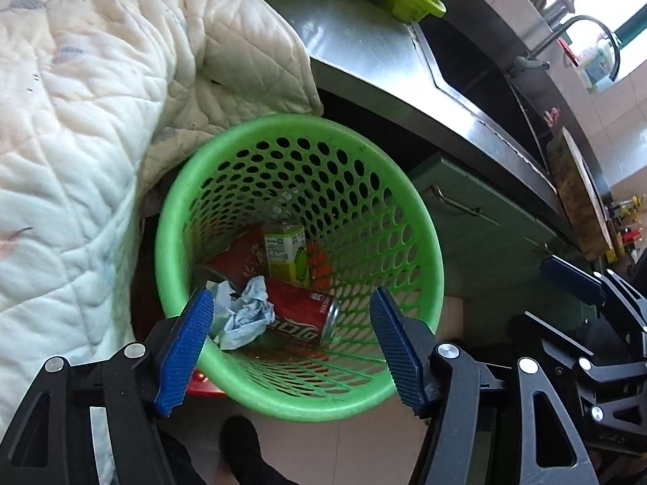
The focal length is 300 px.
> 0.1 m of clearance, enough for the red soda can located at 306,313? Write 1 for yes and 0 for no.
1
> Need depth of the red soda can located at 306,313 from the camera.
0.324 m
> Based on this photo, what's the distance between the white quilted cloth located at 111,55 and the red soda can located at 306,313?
0.308 m
